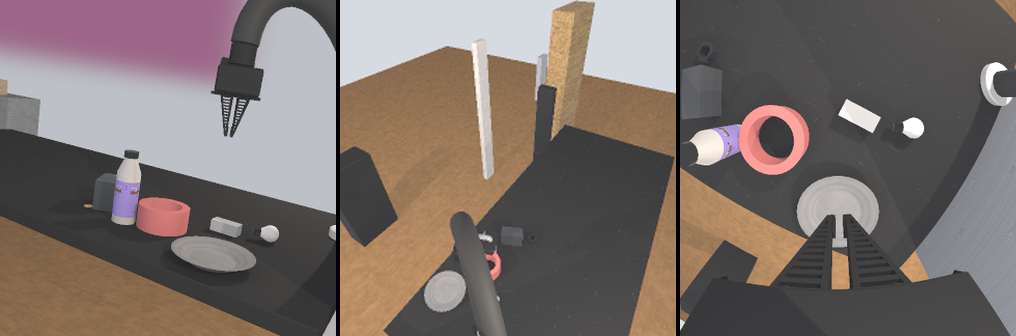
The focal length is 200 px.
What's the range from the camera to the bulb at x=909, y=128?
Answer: Its depth is about 30 cm.
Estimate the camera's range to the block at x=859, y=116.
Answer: Approximately 30 cm.
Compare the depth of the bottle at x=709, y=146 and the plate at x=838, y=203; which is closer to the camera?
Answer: Pretty sure it's the bottle.
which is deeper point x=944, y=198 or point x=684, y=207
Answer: That would be point x=684, y=207.
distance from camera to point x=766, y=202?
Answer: That's 36 cm.
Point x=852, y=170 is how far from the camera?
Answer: Looks like 35 cm.
